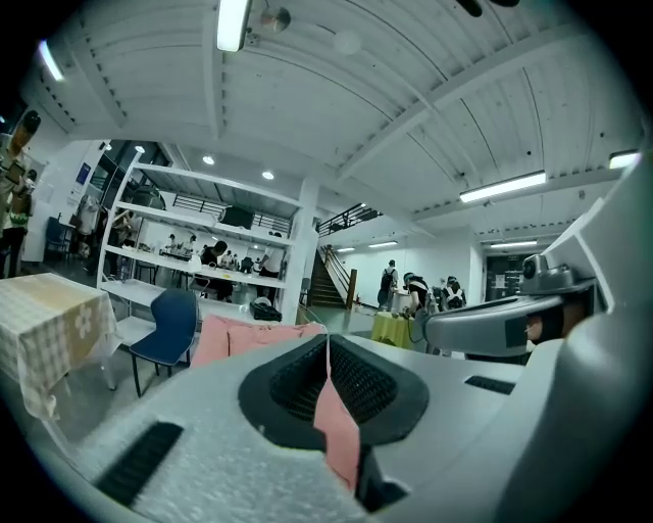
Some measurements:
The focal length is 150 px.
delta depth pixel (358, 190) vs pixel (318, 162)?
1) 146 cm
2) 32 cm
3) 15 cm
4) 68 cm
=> 2) 32 cm
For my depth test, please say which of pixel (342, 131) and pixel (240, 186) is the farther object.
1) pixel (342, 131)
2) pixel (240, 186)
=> 1) pixel (342, 131)
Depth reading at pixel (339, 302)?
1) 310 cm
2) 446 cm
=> 2) 446 cm
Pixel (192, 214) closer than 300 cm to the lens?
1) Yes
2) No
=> 2) No
